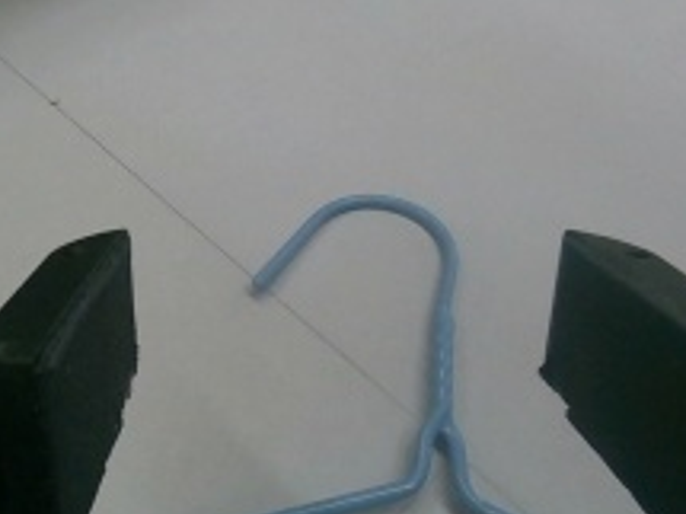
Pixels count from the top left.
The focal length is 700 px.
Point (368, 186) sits 0.238 metres from the camera.
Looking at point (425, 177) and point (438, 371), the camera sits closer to point (438, 371).
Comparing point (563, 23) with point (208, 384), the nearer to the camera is point (208, 384).
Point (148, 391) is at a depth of 0.184 metres.
